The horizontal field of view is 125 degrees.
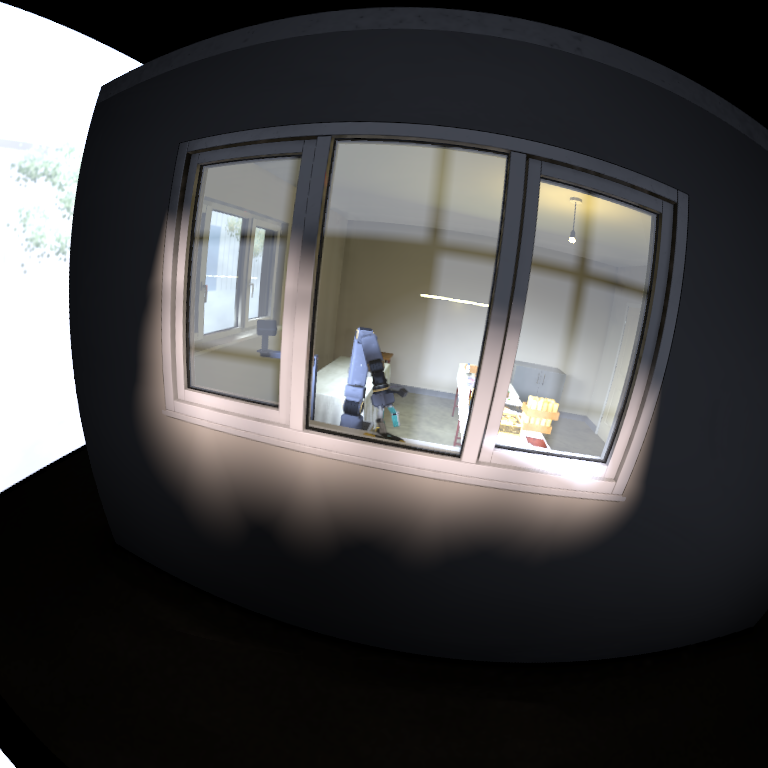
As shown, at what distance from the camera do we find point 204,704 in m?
0.94

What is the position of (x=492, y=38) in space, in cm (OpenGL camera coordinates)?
(34.5, 109.9, -69.0)

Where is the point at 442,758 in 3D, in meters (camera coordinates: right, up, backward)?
(0.247, -1.578, -0.855)

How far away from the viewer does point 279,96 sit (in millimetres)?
856

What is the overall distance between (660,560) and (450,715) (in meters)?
1.17

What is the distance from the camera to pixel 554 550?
1124mm

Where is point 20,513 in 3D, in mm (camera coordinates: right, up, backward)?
(-2785, -992, -1509)

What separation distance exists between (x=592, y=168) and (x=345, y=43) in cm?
89.1

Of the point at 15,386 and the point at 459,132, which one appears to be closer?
the point at 459,132

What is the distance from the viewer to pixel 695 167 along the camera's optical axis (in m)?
0.67

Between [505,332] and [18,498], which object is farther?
[18,498]

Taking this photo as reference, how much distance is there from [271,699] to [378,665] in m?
0.56

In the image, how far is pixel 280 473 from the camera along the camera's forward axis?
1.22 meters

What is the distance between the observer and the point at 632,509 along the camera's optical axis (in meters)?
1.03

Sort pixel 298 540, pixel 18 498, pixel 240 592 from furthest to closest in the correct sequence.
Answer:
pixel 18 498 > pixel 240 592 > pixel 298 540

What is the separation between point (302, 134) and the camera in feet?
2.91

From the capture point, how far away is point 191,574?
155.8cm

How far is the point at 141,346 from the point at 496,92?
1576 millimetres

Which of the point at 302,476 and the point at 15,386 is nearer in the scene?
the point at 302,476

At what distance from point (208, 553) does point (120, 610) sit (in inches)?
28.52

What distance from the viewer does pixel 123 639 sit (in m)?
1.09

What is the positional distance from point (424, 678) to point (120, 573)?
183.1cm

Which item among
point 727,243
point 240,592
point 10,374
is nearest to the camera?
point 727,243
